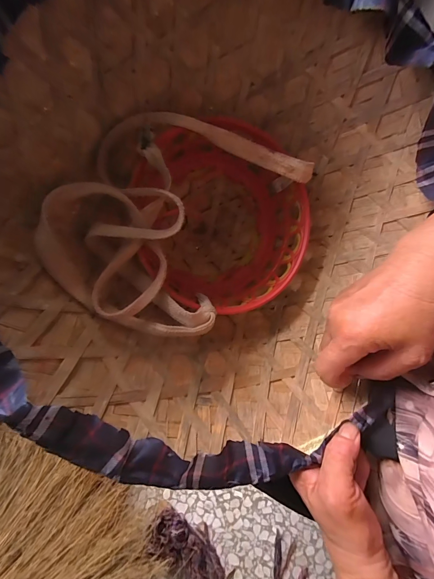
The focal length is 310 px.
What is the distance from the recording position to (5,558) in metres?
0.504

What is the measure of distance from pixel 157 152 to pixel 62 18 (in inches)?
3.96

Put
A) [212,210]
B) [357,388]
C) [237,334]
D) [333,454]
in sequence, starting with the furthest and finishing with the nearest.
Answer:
[212,210]
[237,334]
[357,388]
[333,454]

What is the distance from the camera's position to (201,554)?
617 mm

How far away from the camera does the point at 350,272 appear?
12.83 inches

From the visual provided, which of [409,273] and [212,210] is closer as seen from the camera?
[409,273]

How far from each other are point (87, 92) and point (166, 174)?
8.5cm

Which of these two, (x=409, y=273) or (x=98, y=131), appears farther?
(x=98, y=131)

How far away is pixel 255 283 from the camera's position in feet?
1.108

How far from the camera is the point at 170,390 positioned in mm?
264

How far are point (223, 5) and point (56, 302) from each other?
276 millimetres

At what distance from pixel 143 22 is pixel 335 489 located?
0.389m

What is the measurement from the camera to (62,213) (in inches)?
9.55

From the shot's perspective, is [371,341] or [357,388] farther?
[357,388]

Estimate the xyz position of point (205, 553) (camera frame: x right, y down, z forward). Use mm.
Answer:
(-24, 536, 620)

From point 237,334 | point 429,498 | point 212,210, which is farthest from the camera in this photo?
point 212,210

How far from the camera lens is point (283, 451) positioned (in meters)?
0.255

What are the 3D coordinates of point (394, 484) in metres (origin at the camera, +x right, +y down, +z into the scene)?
(0.155, 0.170, 0.267)

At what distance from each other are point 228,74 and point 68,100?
0.486 ft

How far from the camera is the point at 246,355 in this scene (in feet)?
1.028

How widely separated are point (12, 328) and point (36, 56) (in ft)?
0.607

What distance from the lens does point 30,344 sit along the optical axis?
0.209m

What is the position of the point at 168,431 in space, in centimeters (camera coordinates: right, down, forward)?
(-3.9, 11.4, 24.5)
